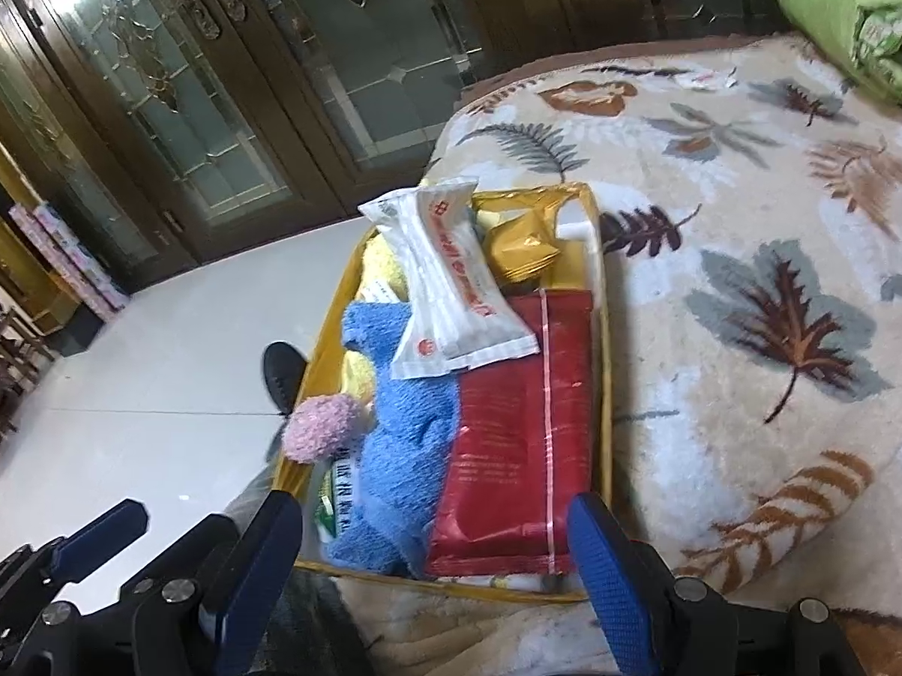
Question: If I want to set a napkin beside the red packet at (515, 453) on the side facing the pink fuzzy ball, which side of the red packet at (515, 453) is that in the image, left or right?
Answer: left

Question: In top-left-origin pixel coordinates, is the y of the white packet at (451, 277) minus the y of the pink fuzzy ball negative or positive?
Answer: negative

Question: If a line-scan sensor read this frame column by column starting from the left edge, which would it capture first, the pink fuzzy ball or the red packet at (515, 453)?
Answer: the pink fuzzy ball

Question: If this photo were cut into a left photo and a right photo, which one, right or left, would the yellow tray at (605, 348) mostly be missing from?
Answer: left

